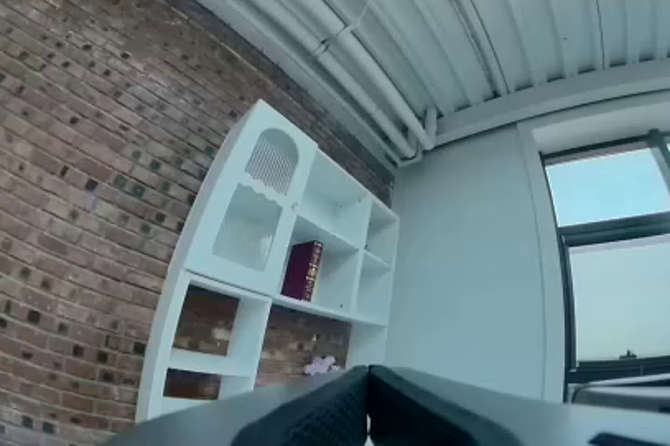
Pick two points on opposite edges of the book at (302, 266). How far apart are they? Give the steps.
Real size ≈ 24.4 cm
Edges: (296, 299), (308, 242)
Size in pixels = sqrt((308 - 296)^2 + (299 - 242)^2) = 58 px
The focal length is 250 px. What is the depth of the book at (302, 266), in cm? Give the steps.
Distance = focal length * real size / size in pixels = 250 * 24.4 / 58 = 105.2 cm
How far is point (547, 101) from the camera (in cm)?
130.9
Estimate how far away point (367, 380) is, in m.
0.101
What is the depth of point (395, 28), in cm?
126.8
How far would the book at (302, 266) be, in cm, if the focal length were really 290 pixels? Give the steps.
Distance = focal length * real size / size in pixels = 290 * 24.4 / 58 = 122.0 cm
